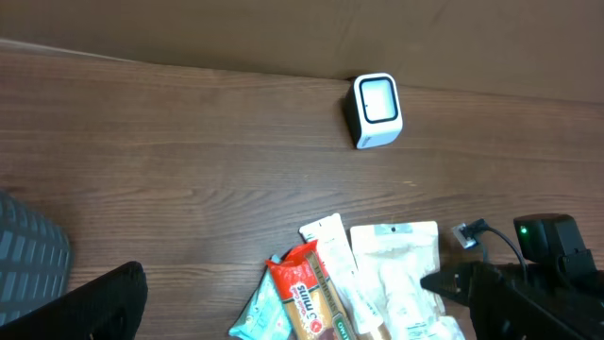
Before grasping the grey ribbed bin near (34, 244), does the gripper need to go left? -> Yes
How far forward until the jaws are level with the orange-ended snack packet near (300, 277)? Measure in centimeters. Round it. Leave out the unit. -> 27
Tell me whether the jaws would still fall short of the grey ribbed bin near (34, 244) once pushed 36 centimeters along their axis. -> No
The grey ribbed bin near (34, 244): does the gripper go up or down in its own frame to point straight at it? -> down
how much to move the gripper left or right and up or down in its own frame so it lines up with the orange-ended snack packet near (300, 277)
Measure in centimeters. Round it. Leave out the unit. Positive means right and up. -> [-1, -27]
